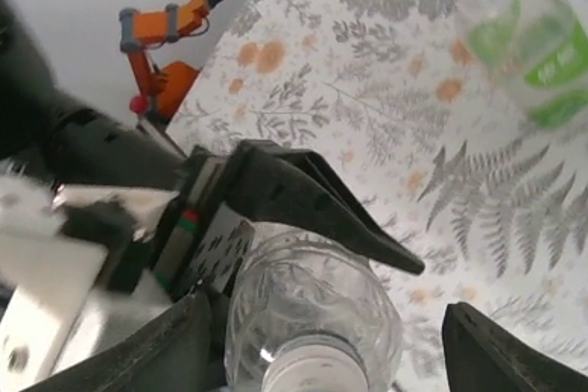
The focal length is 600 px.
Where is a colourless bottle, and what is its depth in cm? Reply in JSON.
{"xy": [307, 313], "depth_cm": 19.2}
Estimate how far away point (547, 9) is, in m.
0.330
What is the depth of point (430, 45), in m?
0.519
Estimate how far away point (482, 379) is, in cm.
11.0
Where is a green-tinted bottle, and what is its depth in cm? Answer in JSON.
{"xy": [535, 40], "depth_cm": 33.6}
